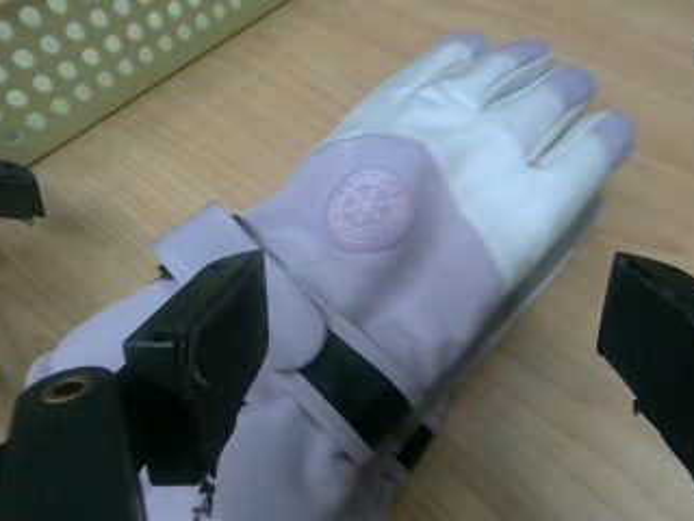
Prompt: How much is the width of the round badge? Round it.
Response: 1 in

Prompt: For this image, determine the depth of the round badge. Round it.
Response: 6 in

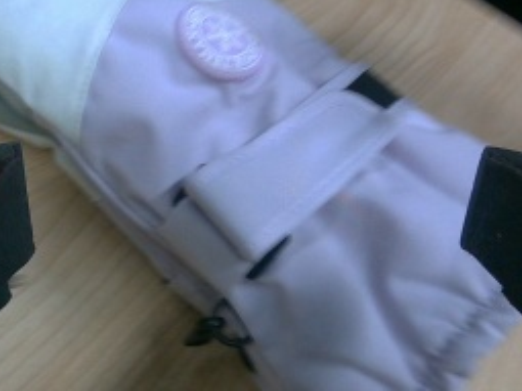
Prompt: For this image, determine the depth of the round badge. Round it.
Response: 5 in

